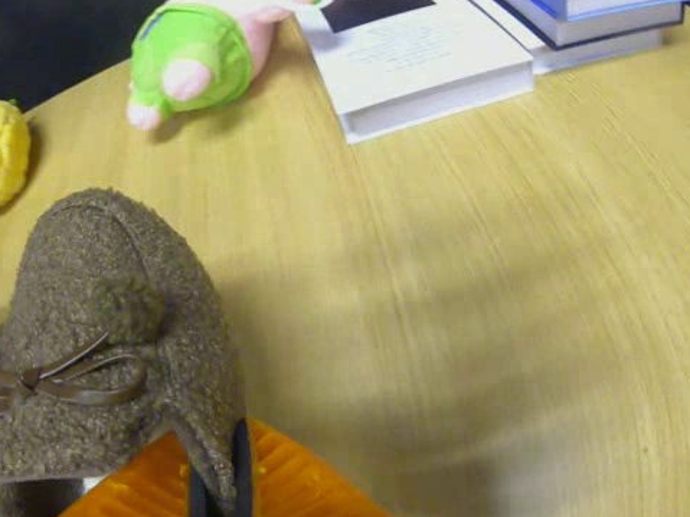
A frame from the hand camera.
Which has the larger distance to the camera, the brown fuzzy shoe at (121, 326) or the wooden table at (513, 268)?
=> wooden table
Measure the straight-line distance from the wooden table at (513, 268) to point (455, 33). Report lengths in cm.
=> 23.2
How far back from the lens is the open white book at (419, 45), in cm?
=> 35.5
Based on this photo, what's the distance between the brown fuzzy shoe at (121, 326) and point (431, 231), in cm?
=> 22.4
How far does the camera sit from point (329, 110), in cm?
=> 39.3
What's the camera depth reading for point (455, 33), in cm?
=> 35.3
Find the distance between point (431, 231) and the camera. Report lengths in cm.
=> 30.5
